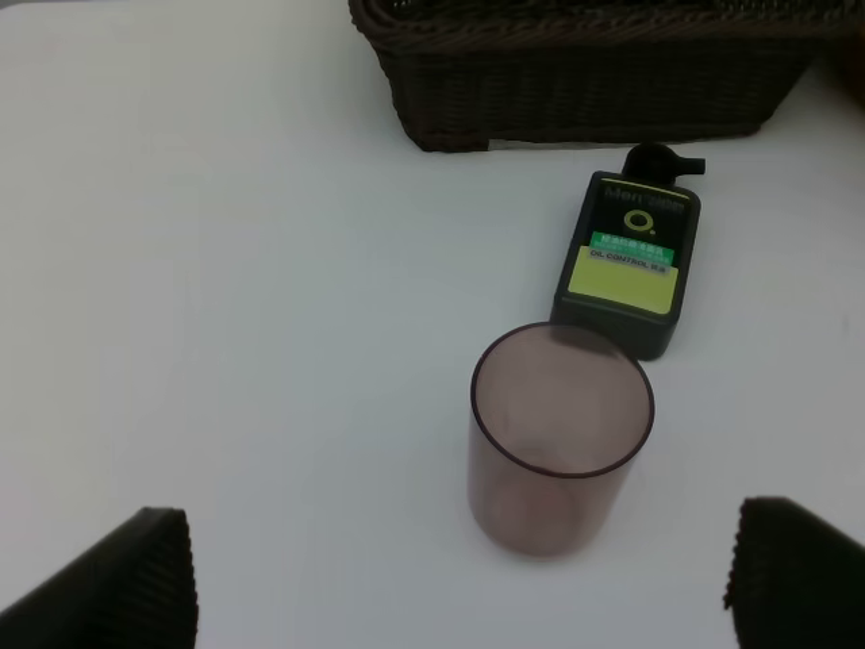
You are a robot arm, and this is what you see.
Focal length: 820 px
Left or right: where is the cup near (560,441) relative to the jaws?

right

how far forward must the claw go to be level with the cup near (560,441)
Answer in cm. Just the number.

22.9

